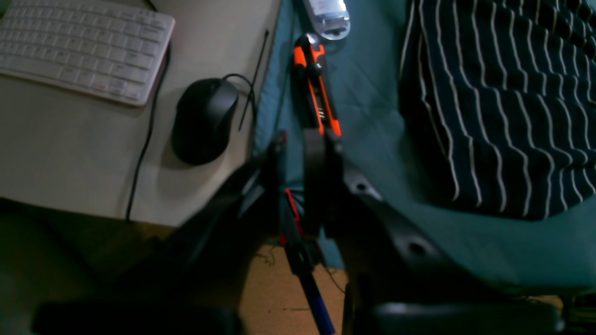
how far away is point [68, 107] from the camera in this shot
Answer:
About 304 mm
Say the depth of point [28, 91].
Answer:
About 308 mm
How far does the white keyboard at pixel [84, 47] lie from the point of view of this shot?
Answer:
About 309 mm
Using depth, how far is the white keyboard at pixel [84, 47] from the black mouse at pixel [206, 119]?
Answer:
About 196 mm
